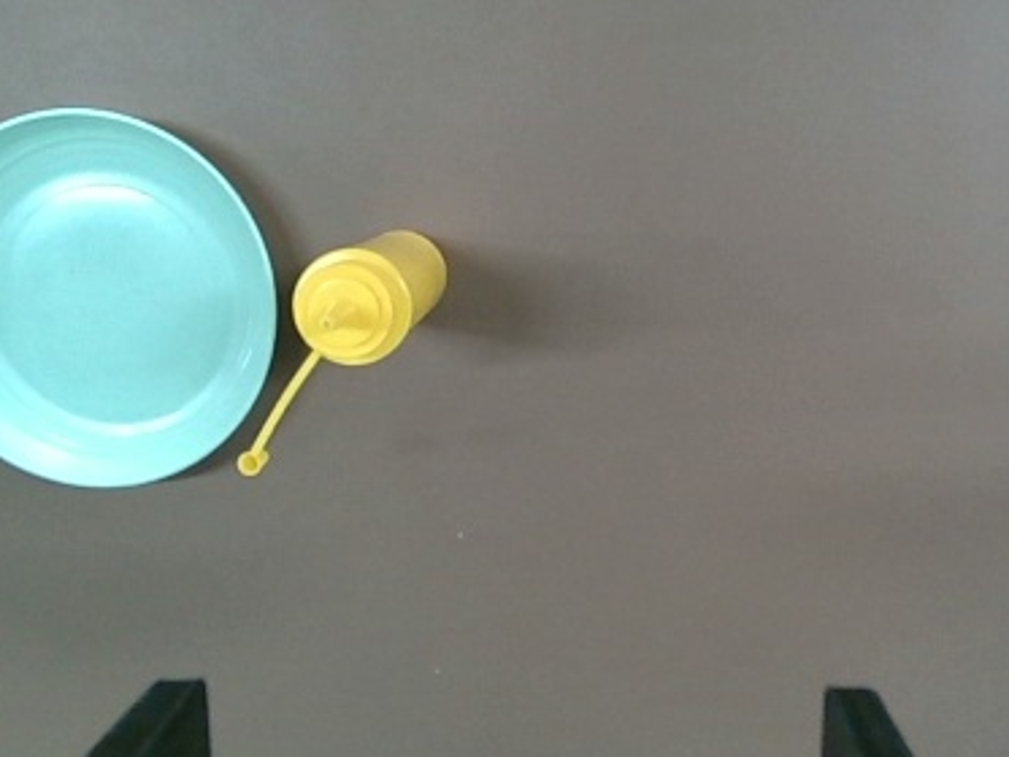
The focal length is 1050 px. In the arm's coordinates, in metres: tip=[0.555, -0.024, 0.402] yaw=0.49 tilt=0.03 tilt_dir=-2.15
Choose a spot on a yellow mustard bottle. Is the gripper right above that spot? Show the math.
Yellow mustard bottle: pixel (366, 298)
Spot straight below the gripper: (589, 340)
Gap right in the picture ~ -0.083 m
Gap up in the picture ~ 0.040 m
Picture right, in the arm's axes = (cos(yaw), sin(yaw)) = (cos(0.49), sin(0.49)) = (0.882, 0.471)
Picture up, in the arm's axes = (-sin(yaw), cos(yaw)) = (-0.471, 0.882)
Move = gap right * picture right + gap up * picture up = -0.083 * (0.882, 0.471) + 0.040 * (-0.471, 0.882) = (-0.092, -0.004) m
Target = tip + move = (0.555, -0.024) + (-0.092, -0.004) = (0.463, -0.028) m
Length of the move = sqrt((-0.092)**2 + (-0.004)**2) = 0.092 m
Lined up (within 0.02 m)? 0.092 >= 0.02, so no
